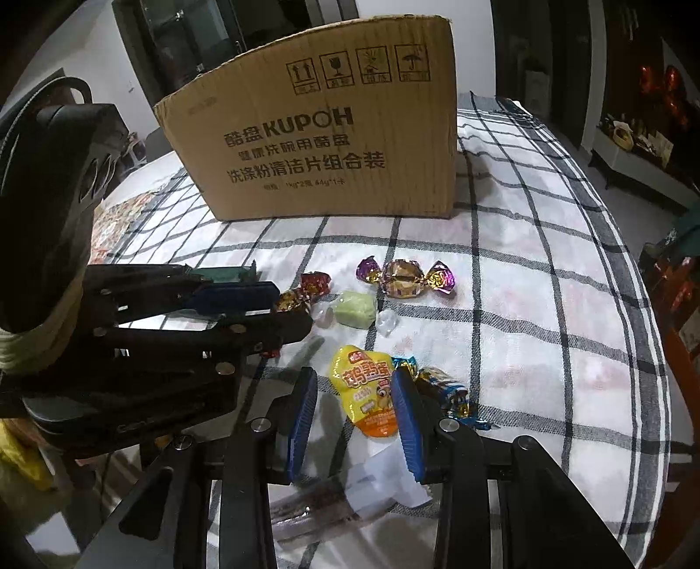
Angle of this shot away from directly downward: 39°
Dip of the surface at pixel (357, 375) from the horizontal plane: 6°
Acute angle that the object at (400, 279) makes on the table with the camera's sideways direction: 12°
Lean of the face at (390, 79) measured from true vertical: 1°
